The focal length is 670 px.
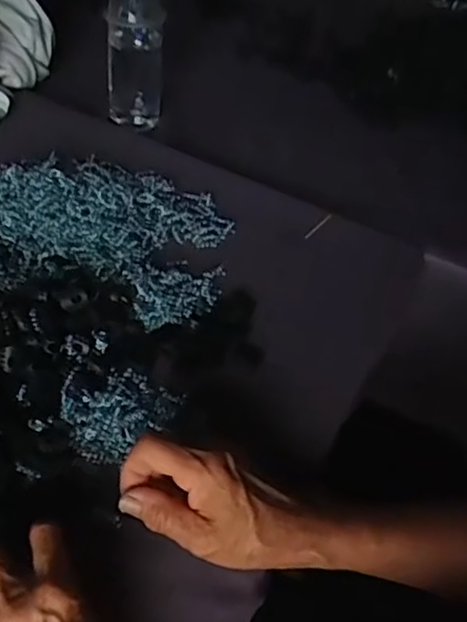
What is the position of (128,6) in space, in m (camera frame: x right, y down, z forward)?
(-0.107, -0.305, 0.672)

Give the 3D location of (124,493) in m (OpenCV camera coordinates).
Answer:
(-0.068, 0.113, 0.404)

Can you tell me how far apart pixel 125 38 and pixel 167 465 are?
0.492 m

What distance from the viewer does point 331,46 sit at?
930mm

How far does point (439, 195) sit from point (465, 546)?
1.419ft

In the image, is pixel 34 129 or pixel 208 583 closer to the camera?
pixel 208 583

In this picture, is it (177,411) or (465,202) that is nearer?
(177,411)

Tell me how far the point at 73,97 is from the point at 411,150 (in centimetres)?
40.3

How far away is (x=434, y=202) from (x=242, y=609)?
48.5cm

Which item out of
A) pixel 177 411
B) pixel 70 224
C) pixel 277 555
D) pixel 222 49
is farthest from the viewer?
pixel 222 49

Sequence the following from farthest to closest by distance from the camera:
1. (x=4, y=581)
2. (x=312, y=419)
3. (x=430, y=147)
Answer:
(x=430, y=147) > (x=312, y=419) > (x=4, y=581)

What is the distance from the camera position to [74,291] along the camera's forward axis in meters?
0.515

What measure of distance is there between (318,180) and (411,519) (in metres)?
0.401

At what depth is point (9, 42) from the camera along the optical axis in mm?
742

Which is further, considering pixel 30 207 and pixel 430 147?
pixel 430 147

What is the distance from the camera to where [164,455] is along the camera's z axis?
0.388 m

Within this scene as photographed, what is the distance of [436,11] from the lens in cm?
108.6

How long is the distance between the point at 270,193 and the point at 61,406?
1.125 feet

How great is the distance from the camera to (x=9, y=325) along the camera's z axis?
0.480 m

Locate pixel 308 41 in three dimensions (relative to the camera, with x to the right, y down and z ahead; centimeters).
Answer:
(9.7, -35.7, 91.2)

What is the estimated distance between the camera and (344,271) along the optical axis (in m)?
0.653

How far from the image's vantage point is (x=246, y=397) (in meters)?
0.521

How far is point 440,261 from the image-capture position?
26.40 inches
